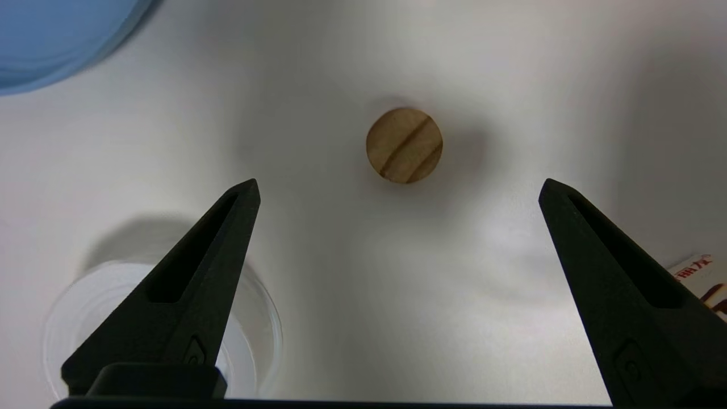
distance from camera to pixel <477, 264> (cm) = 18.1
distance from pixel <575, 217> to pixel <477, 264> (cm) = 9.0
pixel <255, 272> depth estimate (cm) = 19.5
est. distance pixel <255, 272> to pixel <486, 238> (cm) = 11.9
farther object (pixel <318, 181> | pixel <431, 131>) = pixel <318, 181>
